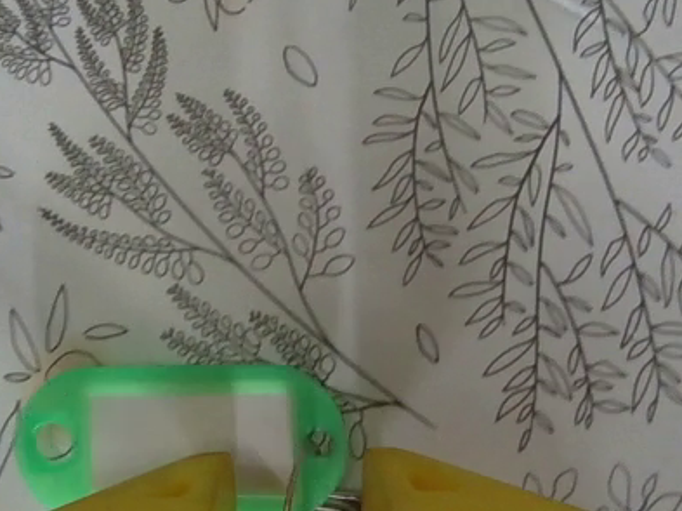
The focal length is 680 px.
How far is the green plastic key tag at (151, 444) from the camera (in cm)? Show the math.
Actual size: about 5.1 cm
Opposite edges: (16, 444), (346, 444)
Apparent size = 346 - 16 = 330 px
Depth = focal length * actual size / apparent size = 680 * 5.1 / 330 = 10.5 cm
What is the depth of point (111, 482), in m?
0.102
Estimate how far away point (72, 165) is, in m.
0.112
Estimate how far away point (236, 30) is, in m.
0.111
